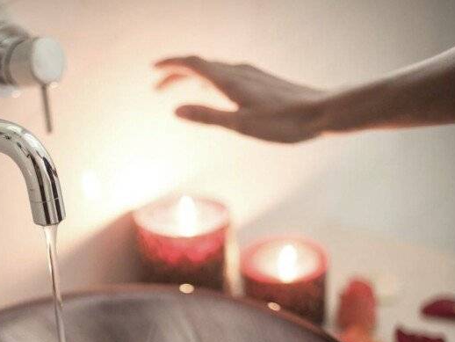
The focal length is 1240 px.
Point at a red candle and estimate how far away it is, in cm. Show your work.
Location: (184, 241)
Opposite edges: (141, 207), (224, 273)
Span in the image = √((224 - 141)² + (273 - 207)²) = 106 px
Physical span ≈ 9.7 cm
Distance from the camera = focal length × physical span / span in the image = 1240 × 9.7 / 106 = 113.5 cm
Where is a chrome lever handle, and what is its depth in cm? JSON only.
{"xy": [18, 63], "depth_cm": 96.4}
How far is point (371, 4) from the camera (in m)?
1.307
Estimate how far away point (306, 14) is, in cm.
125.4
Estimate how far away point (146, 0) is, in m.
1.101
